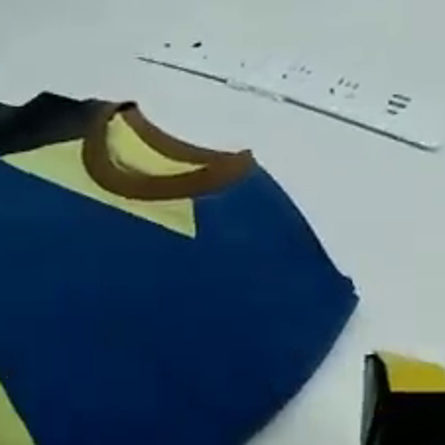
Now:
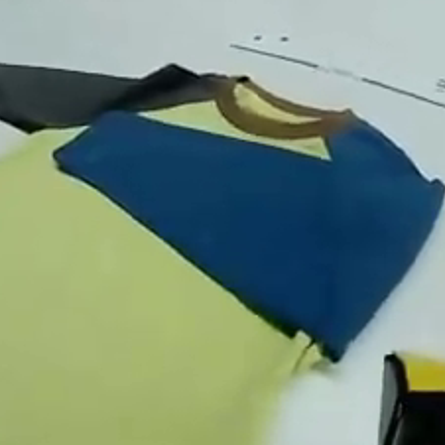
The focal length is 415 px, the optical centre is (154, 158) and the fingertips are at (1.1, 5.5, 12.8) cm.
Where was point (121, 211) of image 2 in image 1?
out of view
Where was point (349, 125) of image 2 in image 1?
[240, 176]
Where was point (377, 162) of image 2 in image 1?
[260, 240]
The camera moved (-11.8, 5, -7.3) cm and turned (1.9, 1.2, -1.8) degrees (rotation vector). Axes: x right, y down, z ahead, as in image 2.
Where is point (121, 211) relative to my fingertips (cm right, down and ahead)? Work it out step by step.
Same point in image 1: out of view, so can't triangulate
Estimated depth ≈ 30.8 cm
Right of the camera = (x - centre x) · depth / focal length = (121 - 154) · 30.8 / 415 = -2.4 cm
Down from the camera = (y - centre y) · depth / focal length = (211 - 158) · 30.8 / 415 = 3.9 cm
From the fingertips = (right, down, depth) - fingertips = (-2.4, 3.9, 30.8) - (1.1, 5.5, 12.8) = (-3.5, -1.6, 18.0) cm
Would closing now pinch that exact spot? no
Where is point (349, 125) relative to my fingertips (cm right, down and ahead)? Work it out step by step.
Same point in image 1: (240, 176)
Lens distortion: too large to triangulate
Estimated depth ≈ 32.0 cm
Right of the camera ≈ 16.3 cm
Down from the camera ≈ -2.8 cm
From the fingertips = (right, down, depth) - fingertips = (16.3, -2.8, 32.0) - (1.1, 5.5, 12.8) = (15.2, -8.3, 19.2) cm
Would closing now pinch that exact spot? no
